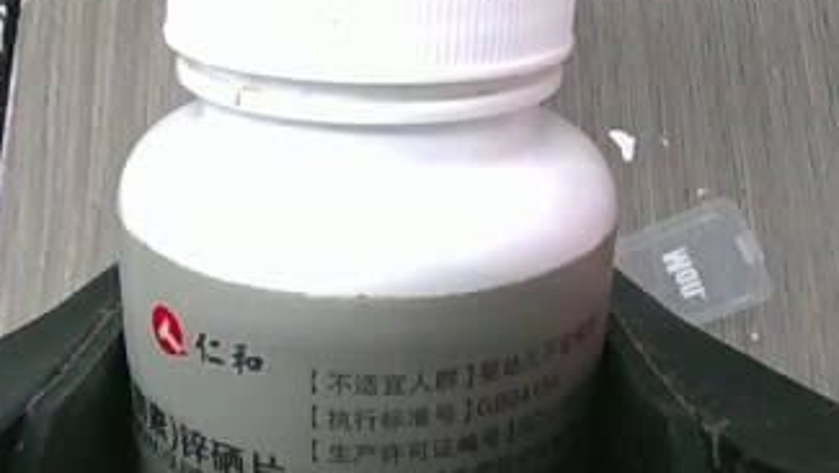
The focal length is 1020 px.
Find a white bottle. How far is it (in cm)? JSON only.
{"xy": [367, 363], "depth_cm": 8.5}
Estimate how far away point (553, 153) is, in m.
0.093
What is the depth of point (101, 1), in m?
0.325
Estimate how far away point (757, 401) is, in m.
0.084
